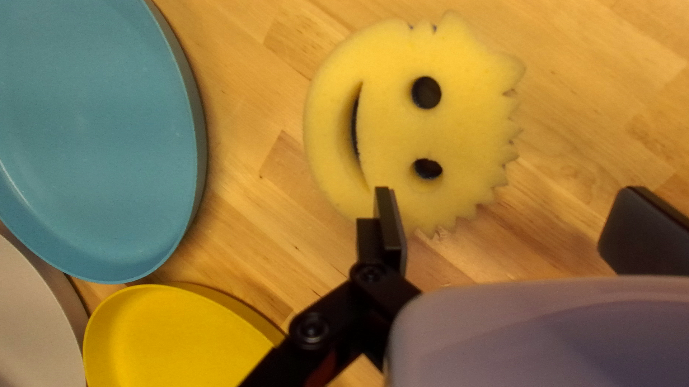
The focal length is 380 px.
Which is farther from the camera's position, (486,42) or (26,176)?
(26,176)

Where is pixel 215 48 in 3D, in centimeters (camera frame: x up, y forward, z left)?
(9.6, 23.9, 8.0)

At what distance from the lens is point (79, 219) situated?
1.076 ft

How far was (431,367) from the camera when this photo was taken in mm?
65

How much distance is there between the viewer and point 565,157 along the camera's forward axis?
0.189 metres

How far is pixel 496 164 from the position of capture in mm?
166

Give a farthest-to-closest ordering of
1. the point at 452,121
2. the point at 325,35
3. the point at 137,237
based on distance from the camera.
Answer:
the point at 137,237
the point at 325,35
the point at 452,121

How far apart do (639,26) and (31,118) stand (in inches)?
16.04

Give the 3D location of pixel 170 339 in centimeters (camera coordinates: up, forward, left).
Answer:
(-11.9, 33.2, 15.0)

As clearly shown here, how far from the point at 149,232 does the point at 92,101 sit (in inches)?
4.12

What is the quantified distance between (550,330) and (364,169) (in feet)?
0.417

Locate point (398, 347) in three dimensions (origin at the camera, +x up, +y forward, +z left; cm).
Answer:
(-2.7, 7.2, -1.0)

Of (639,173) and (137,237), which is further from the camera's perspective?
(137,237)

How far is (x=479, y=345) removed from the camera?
2.65 inches

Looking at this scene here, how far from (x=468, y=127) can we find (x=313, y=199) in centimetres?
11.3

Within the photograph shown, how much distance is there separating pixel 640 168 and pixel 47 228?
433mm

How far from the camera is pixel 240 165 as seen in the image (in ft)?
0.847

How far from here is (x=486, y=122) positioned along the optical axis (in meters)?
0.162

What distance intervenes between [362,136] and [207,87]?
0.126 m

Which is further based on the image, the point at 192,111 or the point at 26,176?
the point at 26,176

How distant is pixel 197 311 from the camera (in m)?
0.309

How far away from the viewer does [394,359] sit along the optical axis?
0.234ft

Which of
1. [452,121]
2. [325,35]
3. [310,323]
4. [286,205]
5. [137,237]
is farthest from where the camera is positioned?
[137,237]
